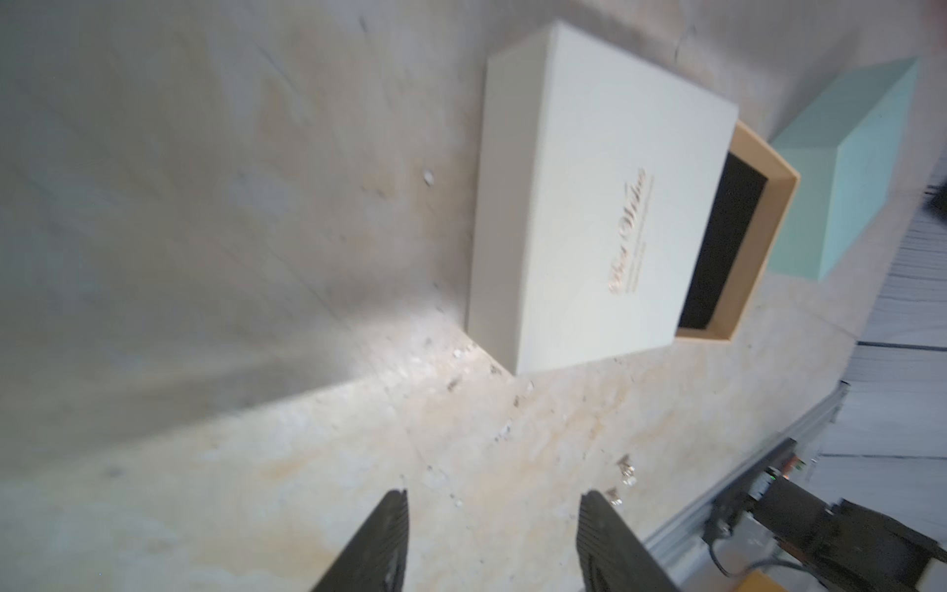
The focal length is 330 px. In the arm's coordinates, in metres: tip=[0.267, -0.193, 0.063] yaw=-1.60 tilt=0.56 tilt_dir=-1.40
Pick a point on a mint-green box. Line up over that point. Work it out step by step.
Mint-green box: at (840, 142)
Spot straight below the gripper: (420, 405)
Offset right in the image ~ 0.228 m
Offset up in the image ~ 0.097 m
Image right, in the arm's axes = (cos(yaw), sin(yaw)) = (cos(-1.60), sin(-1.60)) = (-0.029, -1.000)
Image up, in the arm's axes = (-sin(yaw), cos(yaw)) = (1.000, -0.029)
Move = offset right * image right + offset up * image up = 0.228 * (-0.029, -1.000) + 0.097 * (1.000, -0.029) = (0.090, -0.231) m
Goal = tip + move = (0.267, -0.193) + (0.090, -0.231) = (0.357, -0.424) m
Length of the move = sqrt(0.090**2 + (-0.231)**2) = 0.248 m
Already lined up (within 0.02 m)? 0.248 >= 0.02, so no
